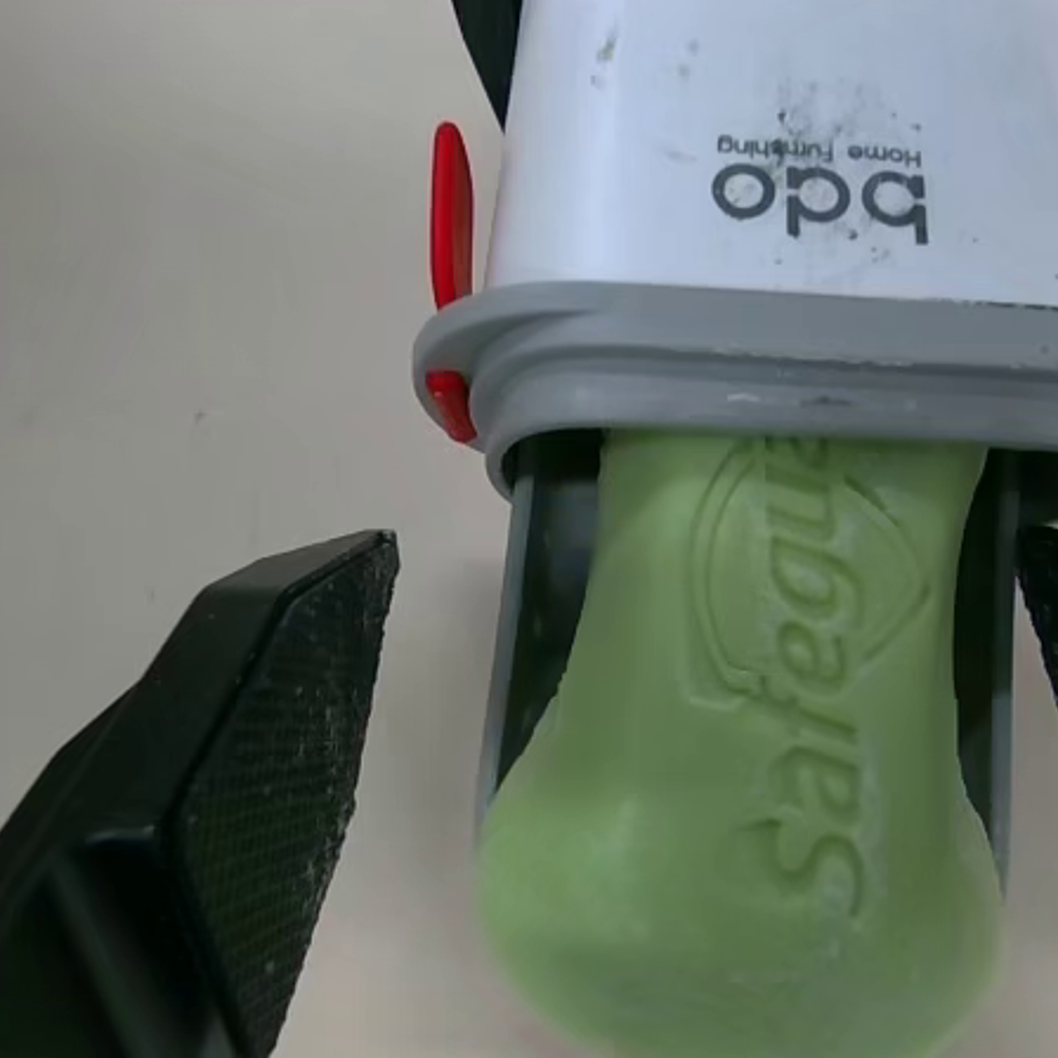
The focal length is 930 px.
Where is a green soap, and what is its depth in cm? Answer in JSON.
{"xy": [738, 856], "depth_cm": 7.3}
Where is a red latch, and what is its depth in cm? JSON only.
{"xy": [449, 397], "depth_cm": 9.1}
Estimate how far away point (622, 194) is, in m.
0.08
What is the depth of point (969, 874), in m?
0.08
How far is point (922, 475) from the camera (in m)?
0.08
